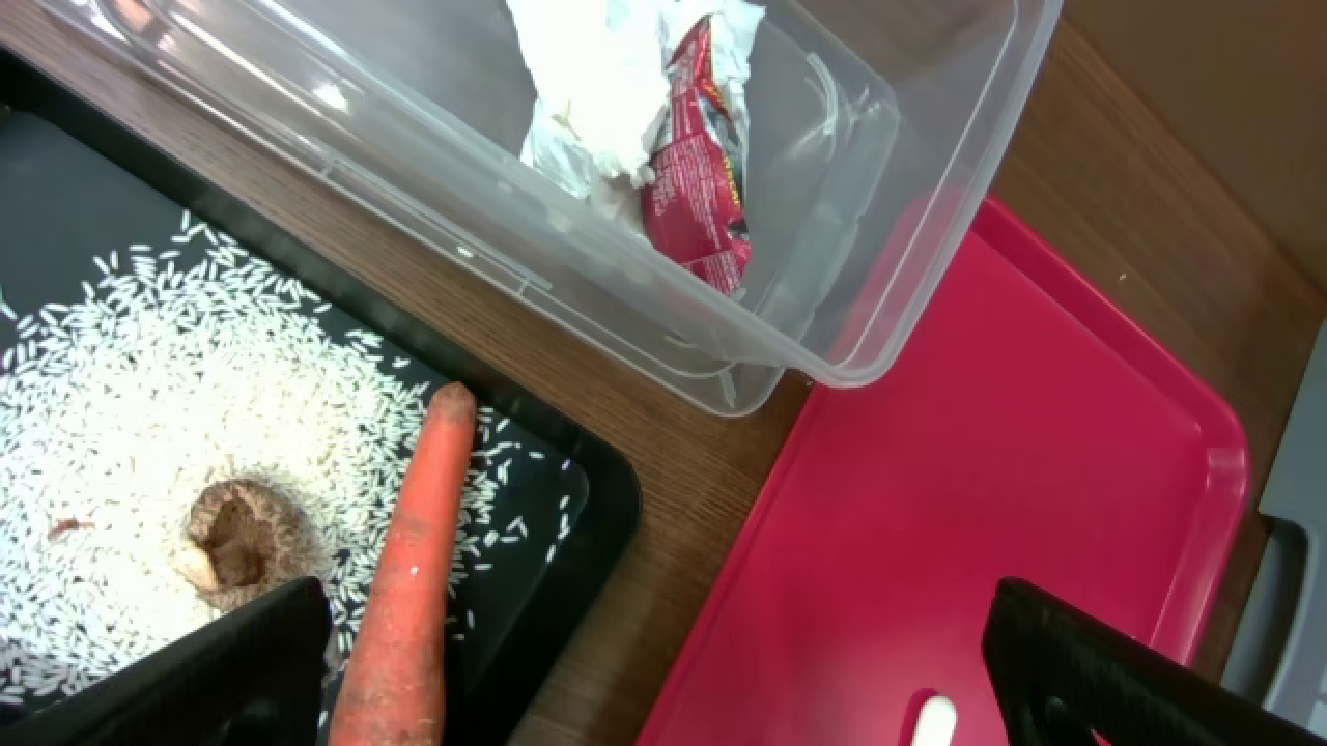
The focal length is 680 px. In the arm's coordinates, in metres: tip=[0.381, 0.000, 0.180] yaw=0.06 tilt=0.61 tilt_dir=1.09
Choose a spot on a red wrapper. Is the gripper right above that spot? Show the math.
Red wrapper: at (693, 210)
Spot straight below the gripper: (502, 482)
Offset right in the picture ≈ 0.060 m
Offset up in the picture ≈ 0.104 m
Picture right, in the arm's axes = (cos(yaw), sin(yaw)) = (cos(0.06), sin(0.06)) = (0.998, 0.060)
Picture up, in the arm's axes = (-sin(yaw), cos(yaw)) = (-0.060, 0.998)
Move = offset right × picture right + offset up × picture up = 0.060 × (0.998, 0.060) + 0.104 × (-0.060, 0.998) = (0.054, 0.107) m
New position = tip + move = (0.381, 0.000) + (0.054, 0.107) = (0.435, 0.107) m
Length of the move = √(0.054² + 0.107²) = 0.120 m
Lined up (within 0.02 m)? 0.120 ≥ 0.02, so no
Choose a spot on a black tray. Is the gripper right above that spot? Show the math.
Black tray: at (104, 195)
Spot straight below the gripper: (502, 482)
Offset right in the picture ≈ -0.138 m
Offset up in the picture ≈ 0.101 m
Picture right, in the arm's axes = (cos(yaw), sin(yaw)) = (cos(0.06), sin(0.06)) = (0.998, 0.060)
Picture up, in the arm's axes = (-sin(yaw), cos(yaw)) = (-0.060, 0.998)
Move = offset right × picture right + offset up × picture up = -0.138 × (0.998, 0.060) + 0.101 × (-0.060, 0.998) = (-0.144, 0.093) m
New position = tip + move = (0.381, 0.000) + (-0.144, 0.093) = (0.237, 0.093) m
Length of the move = √((-0.144)² + 0.093²) = 0.171 m
Lined up (within 0.02 m)? 0.171 ≥ 0.02, so no
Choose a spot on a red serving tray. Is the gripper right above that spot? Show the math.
Red serving tray: at (1033, 458)
Spot straight below the gripper: (502, 482)
Offset right in the picture ≈ 0.286 m
Offset up in the picture ≈ 0.006 m
Picture right, in the arm's axes = (cos(yaw), sin(yaw)) = (cos(0.06), sin(0.06)) = (0.998, 0.060)
Picture up, in the arm's axes = (-sin(yaw), cos(yaw)) = (-0.060, 0.998)
Move = offset right × picture right + offset up × picture up = 0.286 × (0.998, 0.060) + 0.006 × (-0.060, 0.998) = (0.285, 0.023) m
New position = tip + move = (0.381, 0.000) + (0.285, 0.023) = (0.666, 0.023) m
Length of the move = √(0.285² + 0.023²) = 0.286 m
Lined up (within 0.02 m)? 0.286 ≥ 0.02, so no
